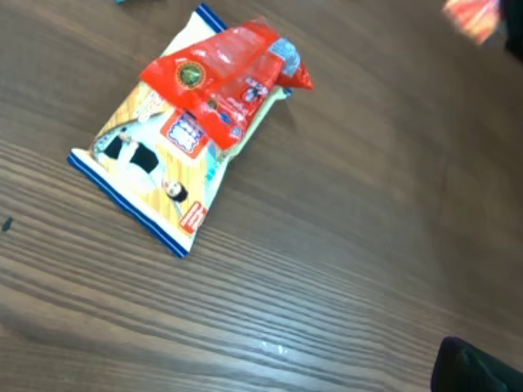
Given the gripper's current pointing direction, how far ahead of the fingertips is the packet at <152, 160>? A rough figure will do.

31 cm

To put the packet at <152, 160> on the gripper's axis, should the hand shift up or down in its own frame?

down

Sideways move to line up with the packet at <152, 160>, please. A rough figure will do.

4 cm left

